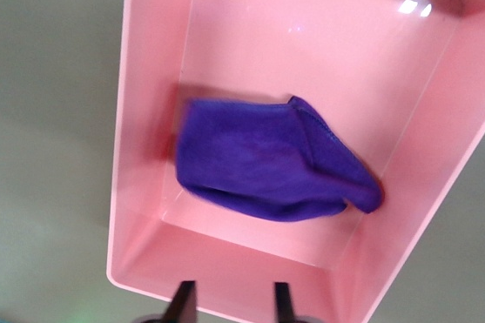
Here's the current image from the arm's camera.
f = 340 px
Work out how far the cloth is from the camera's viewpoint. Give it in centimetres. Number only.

31

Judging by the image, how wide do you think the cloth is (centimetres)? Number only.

11

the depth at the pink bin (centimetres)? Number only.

29

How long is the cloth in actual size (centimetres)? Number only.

17

